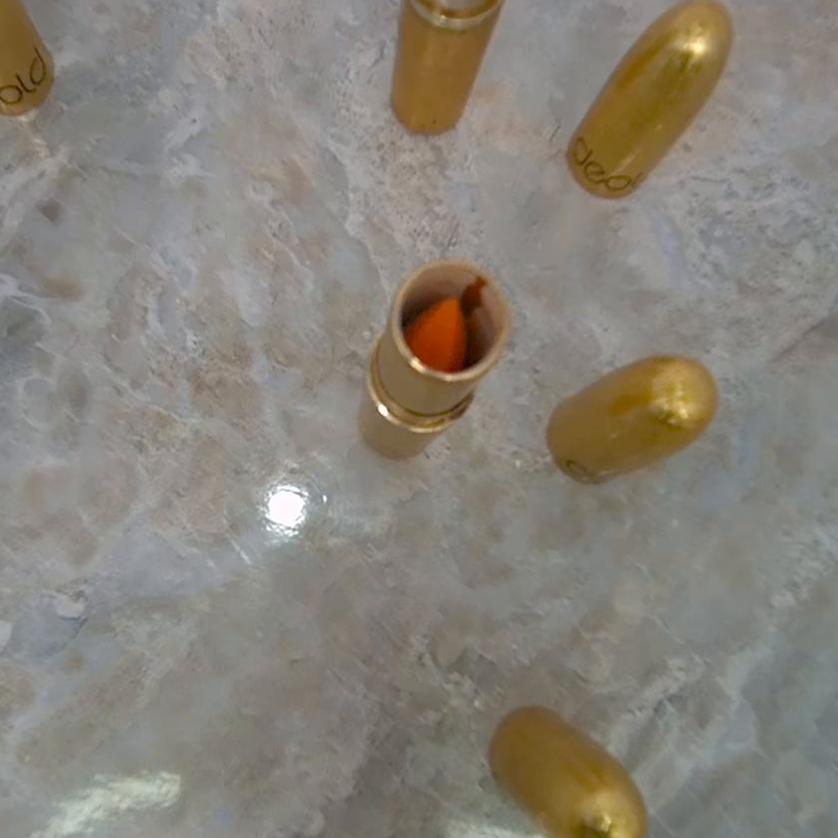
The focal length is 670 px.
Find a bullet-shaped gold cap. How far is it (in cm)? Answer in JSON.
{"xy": [649, 103], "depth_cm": 13.2}
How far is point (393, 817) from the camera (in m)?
0.143
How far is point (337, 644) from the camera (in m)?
0.147
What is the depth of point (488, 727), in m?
0.146
